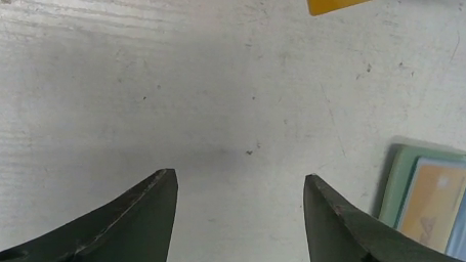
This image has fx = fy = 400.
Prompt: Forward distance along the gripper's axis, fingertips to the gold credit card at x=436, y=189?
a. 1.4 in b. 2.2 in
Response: b. 2.2 in

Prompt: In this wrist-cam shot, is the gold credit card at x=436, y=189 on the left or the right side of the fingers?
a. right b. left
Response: a. right

